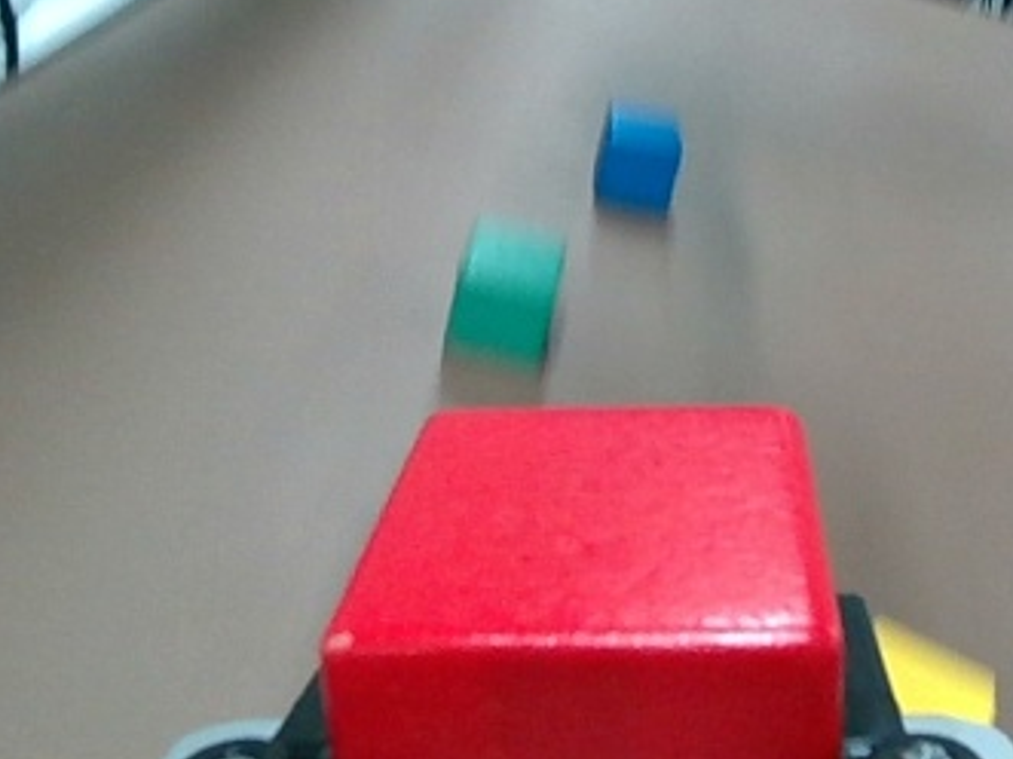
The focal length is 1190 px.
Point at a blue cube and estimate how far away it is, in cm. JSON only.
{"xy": [635, 179], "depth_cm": 76.2}
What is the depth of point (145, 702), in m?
0.386
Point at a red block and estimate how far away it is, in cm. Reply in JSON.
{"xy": [583, 671], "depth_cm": 10.9}
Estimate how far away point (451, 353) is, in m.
0.590
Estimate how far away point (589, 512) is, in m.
0.130
